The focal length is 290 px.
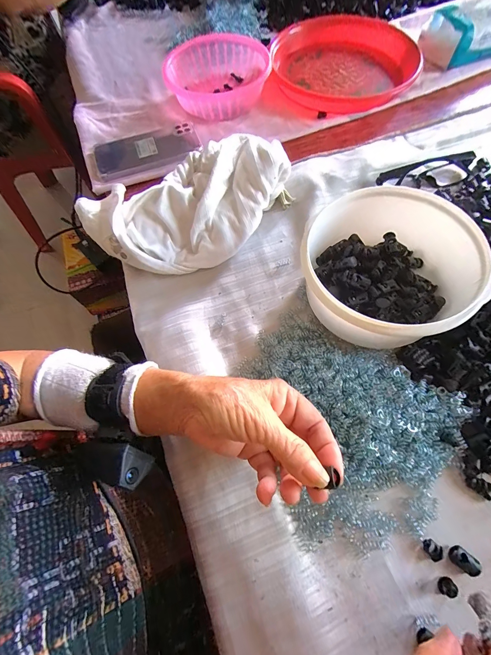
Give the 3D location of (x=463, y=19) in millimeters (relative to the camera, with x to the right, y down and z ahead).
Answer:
(335, -472, 440)

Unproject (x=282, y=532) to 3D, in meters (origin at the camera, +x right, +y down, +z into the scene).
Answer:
(0.032, 0.177, 0.248)

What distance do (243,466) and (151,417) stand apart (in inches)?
4.01

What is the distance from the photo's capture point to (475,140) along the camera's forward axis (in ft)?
1.386

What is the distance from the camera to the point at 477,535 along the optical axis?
0.245 m

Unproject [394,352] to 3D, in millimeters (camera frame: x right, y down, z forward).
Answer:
(160, 27, 307)

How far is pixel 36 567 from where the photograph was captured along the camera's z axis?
0.654 ft

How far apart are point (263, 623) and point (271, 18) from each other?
1.014 meters

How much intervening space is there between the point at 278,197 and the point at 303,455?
330 mm

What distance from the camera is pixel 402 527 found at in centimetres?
24.8

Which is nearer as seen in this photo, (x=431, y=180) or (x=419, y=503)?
(x=419, y=503)

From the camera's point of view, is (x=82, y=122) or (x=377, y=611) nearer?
(x=377, y=611)

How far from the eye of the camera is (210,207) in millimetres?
354

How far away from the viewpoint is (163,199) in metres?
0.360

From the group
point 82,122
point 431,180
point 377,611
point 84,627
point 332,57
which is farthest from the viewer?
point 332,57

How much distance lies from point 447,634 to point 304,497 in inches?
4.76

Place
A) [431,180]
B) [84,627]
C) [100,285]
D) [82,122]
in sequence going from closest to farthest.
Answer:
[84,627], [431,180], [82,122], [100,285]

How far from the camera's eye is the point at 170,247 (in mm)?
370

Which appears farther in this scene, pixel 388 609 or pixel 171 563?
pixel 171 563

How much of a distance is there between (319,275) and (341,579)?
11.21 inches

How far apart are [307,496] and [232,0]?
0.985 metres

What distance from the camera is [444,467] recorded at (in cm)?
26.0

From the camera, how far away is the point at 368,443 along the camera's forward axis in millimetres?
258
